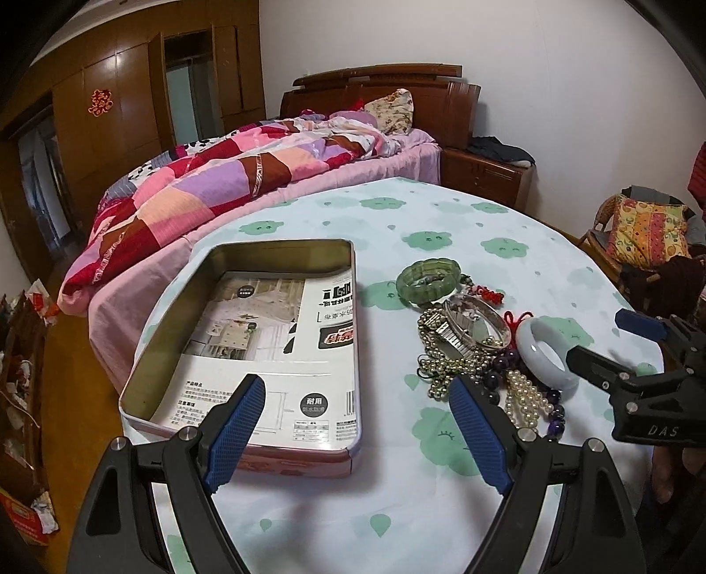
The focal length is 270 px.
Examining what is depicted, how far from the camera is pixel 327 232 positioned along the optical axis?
34.7 centimetres

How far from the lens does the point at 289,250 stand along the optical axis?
0.263m

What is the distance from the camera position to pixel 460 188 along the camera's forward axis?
146.5 cm

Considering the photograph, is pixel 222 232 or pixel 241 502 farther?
pixel 222 232

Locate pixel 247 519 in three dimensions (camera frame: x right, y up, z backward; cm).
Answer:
(-6.1, -12.1, -10.8)

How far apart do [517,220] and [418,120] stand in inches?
61.80

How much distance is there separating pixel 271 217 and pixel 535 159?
5.856 feet

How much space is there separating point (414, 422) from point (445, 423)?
2.1 centimetres

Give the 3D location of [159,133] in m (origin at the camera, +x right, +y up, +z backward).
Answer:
(-2.138, 1.859, -1.919)

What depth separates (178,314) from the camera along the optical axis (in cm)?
19.0

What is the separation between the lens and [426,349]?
0.677 ft

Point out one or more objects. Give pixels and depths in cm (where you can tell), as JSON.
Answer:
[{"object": "round counter", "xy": [508, 212], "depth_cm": 38.0}, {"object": "green bead bracelet", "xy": [428, 281]}, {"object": "open tin box", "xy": [247, 345], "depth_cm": 21.1}]

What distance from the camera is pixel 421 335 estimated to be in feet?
0.711

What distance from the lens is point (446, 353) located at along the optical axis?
7.70 inches

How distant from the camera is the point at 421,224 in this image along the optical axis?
1.169 ft

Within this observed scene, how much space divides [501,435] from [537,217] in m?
1.995

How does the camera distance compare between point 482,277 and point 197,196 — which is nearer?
point 482,277

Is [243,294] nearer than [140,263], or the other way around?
[243,294]
